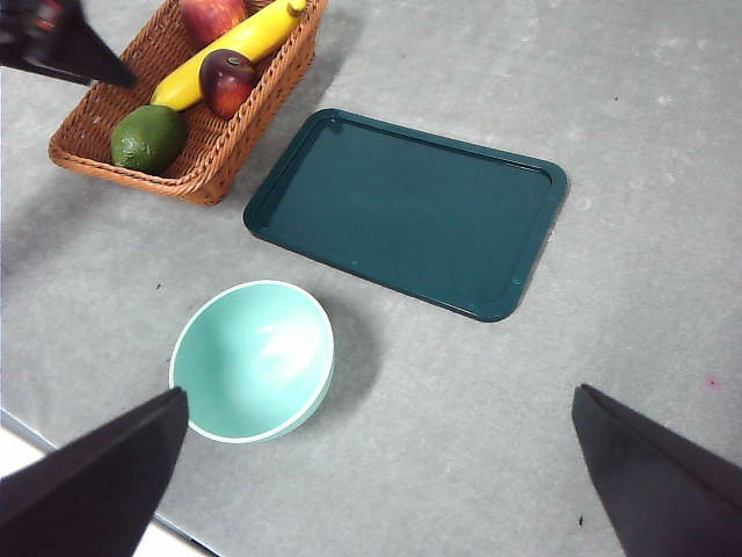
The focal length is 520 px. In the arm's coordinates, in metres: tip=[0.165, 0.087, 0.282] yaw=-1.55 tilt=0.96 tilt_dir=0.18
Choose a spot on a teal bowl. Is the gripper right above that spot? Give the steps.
Teal bowl: pixel (253, 354)
Spot straight below the gripper: (466, 539)
Offset right in the image ≈ -0.160 m
Offset up in the image ≈ 0.133 m
Image right, in the arm's axes = (cos(yaw), sin(yaw)) = (cos(-1.55), sin(-1.55)) = (0.021, -1.000)
Image up, in the arm's axes = (-sin(yaw), cos(yaw)) = (1.000, 0.021)
Move = offset right × image right + offset up × image up = -0.160 × (0.021, -1.000) + 0.133 × (1.000, 0.021) = (0.130, 0.163) m
New position = tip + move = (0.165, 0.087) + (0.130, 0.163) = (0.295, 0.250) m
Length of the move = √(0.130² + 0.163²) = 0.208 m
Lined up (within 0.02 m)? 0.208 ≥ 0.02, so no
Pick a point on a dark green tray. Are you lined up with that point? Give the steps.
Dark green tray: pixel (438, 219)
Spot straight below the gripper: (466, 539)
Offset right in the image ≈ -0.004 m
Offset up in the image ≈ 0.251 m
Image right, in the arm's axes = (cos(yaw), sin(yaw)) = (cos(-1.55), sin(-1.55)) = (0.021, -1.000)
Image up, in the arm's axes = (-sin(yaw), cos(yaw)) = (1.000, 0.021)
Move = offset right × image right + offset up × image up = -0.004 × (0.021, -1.000) + 0.251 × (1.000, 0.021) = (0.251, 0.009) m
New position = tip + move = (0.165, 0.087) + (0.251, 0.009) = (0.416, 0.096) m
Length of the move = √(0.251² + 0.009²) = 0.251 m
Lined up (within 0.02 m)? 0.251 ≥ 0.02, so no
